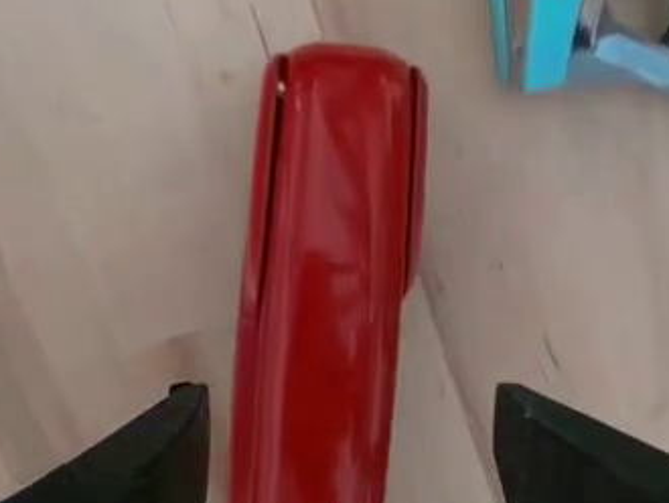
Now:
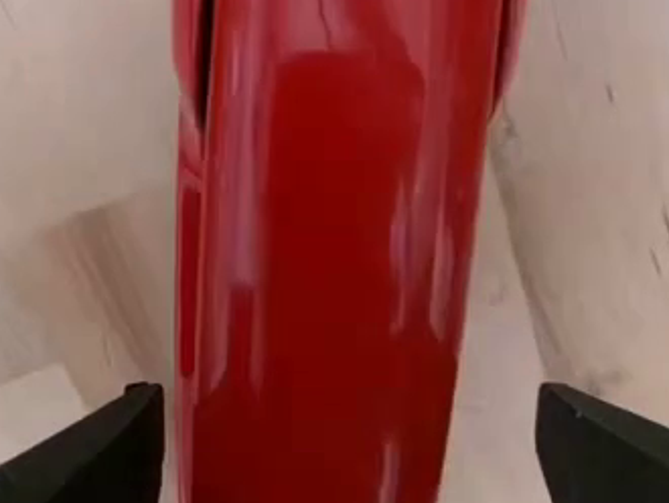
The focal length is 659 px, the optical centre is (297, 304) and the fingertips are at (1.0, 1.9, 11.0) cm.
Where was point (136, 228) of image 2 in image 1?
[206, 350]
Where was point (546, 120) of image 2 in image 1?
[460, 282]
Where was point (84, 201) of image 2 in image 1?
[173, 332]
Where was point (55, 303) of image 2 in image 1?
[151, 395]
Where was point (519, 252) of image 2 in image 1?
[452, 367]
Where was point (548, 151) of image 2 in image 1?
[461, 301]
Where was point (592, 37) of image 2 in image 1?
[485, 234]
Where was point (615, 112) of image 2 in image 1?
[504, 277]
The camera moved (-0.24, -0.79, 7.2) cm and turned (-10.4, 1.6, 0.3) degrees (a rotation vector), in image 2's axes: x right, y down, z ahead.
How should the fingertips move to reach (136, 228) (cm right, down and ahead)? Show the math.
In image 1: (206, 350)
Lens distortion: small
Without the rotation = (206, 350) rotated by (10.4, -1.6, -0.3) degrees = (187, 230)
Parallax in x = 187 - 136 = 51 px
Pixels from centre = 187 - 297 = -110 px
Depth = (focal length × move right - pixels from centre × move ahead) / parallax = (659 × (-0.24) - (-110) × 7.2) / 51 = (-158.16 - (-792)) / 51 = 633.84 / 51 = 12.4 cm
Right of the camera = (x - centre x) × depth / focal length = (136 - 297) × 12.4 / 659 = -3.0 cm
Down from the camera = (y - centre y) × depth / focal length = (228 - 304) × 12.4 / 659 = -1.4 cm
Offset = (right, down, depth) - fingertips = (-3.0, -1.4, 12.4) - (1.0, 1.9, 11.0) = (-4.0, -3.3, 1.4) cm
If I closed now, would that point be between the fingertips? no
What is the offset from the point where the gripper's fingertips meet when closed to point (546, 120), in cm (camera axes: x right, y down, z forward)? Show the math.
In image 1: (460, 282)
Lens distortion: small
Without the rotation = (460, 282) rotated by (10.4, -1.6, -0.3) degrees = (444, 160)
Parallax in x = 444 - 546 = -102 px
Pixels from centre = 444 - 297 = 147 px
Depth = (focal length × move right - pixels from centre × move ahead) / parallax = (659 × (-0.24) - 147 × 7.2) / (-102) = (-158.16 - 1058.4) / (-102) = -1216.56 / (-102) = 11.9 cm
Right of the camera = (x - centre x) × depth / focal length = (546 - 297) × 11.9 / 659 = 4.5 cm
Down from the camera = (y - centre y) × depth / focal length = (120 - 304) × 11.9 / 659 = -3.3 cm
Offset = (right, down, depth) - fingertips = (4.5, -3.3, 11.9) - (1.0, 1.9, 11.0) = (3.5, -5.2, 0.9) cm
If I closed now, would that point be between the fingertips? no
